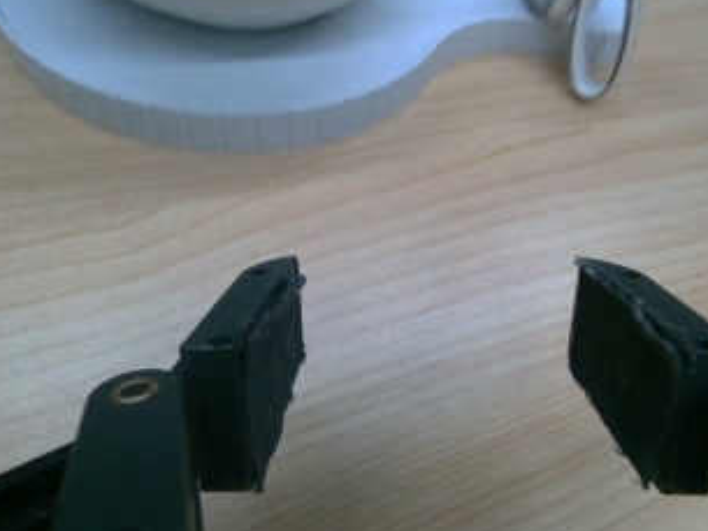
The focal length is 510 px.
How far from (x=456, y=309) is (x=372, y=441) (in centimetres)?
4.4

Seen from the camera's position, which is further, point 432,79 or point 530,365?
point 432,79

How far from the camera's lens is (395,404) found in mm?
126

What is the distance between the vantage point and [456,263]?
151 millimetres

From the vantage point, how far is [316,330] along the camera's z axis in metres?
0.135

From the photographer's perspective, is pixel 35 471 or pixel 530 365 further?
pixel 530 365

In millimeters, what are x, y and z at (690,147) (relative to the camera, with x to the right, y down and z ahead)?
(133, -47, 189)

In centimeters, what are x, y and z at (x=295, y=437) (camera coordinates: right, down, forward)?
(-1.4, 4.1, 12.0)

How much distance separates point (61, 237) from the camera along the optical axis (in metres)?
0.144

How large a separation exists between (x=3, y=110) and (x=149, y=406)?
149 millimetres

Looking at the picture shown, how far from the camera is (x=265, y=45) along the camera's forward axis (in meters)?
0.177

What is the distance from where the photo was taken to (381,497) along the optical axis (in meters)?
0.114

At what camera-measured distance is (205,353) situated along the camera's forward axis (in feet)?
0.231

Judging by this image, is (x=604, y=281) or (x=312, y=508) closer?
(x=604, y=281)

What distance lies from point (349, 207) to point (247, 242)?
33 mm

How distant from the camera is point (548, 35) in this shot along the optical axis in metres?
0.207

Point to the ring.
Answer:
[593, 40]

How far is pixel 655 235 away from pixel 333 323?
11.4cm
